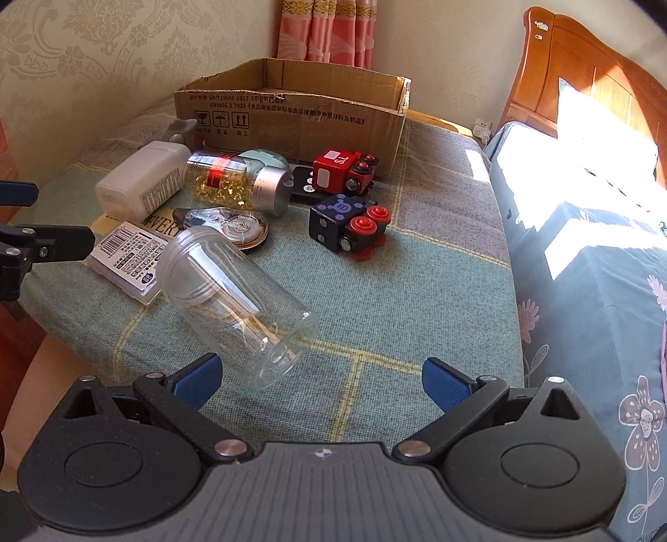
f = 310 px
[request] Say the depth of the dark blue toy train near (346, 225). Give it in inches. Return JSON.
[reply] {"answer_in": 8.7}
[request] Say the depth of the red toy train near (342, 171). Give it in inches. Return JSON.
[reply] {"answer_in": 9.8}
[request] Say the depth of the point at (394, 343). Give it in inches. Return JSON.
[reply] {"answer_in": 7.6}
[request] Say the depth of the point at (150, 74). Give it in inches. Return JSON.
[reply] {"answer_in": 15.5}
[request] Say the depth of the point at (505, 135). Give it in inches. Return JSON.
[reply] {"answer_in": 40.8}
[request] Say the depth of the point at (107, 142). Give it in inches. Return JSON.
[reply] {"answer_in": 12.9}
